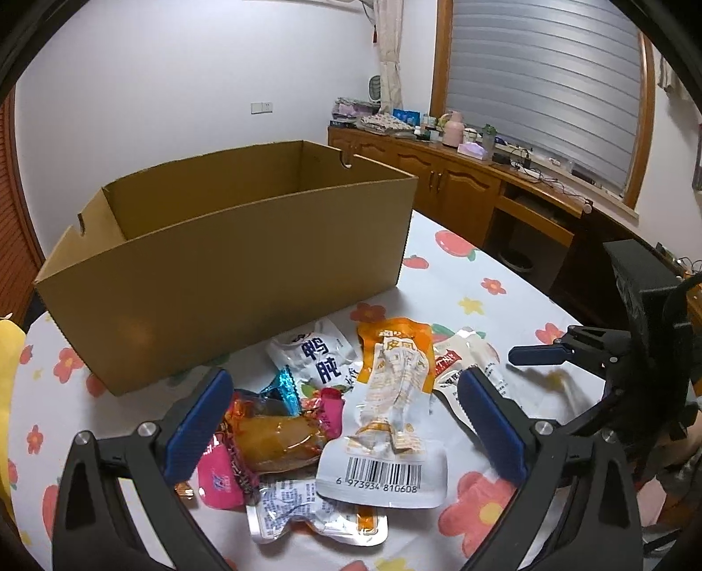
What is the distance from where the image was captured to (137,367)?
0.152 meters

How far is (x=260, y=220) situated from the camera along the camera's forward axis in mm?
156

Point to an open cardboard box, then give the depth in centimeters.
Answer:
(226, 245), 15.1 centimeters

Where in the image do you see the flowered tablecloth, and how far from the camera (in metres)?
(483, 299), 0.287 metres

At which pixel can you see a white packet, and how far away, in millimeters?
(318, 357), 189 millimeters

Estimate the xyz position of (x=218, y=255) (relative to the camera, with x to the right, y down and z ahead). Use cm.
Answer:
(-8.1, -1.9, 15.1)

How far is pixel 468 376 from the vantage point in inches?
3.74

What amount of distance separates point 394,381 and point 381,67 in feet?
7.332

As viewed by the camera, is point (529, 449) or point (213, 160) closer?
point (529, 449)

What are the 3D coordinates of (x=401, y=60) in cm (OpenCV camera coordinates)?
(40.6, -178.1, 158.0)

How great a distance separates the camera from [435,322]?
25.4 centimetres

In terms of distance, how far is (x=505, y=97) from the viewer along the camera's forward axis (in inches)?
47.40

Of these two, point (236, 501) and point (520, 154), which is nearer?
point (236, 501)

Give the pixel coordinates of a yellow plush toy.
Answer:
(4,375)

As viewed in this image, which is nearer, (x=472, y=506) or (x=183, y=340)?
(x=472, y=506)

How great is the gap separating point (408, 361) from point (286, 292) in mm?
105

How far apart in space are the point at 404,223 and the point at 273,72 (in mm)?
2054

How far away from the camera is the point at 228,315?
0.183 metres

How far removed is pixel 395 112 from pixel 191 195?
1967mm

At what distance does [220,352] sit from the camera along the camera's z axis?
199mm

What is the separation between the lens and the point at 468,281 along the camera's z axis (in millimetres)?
313
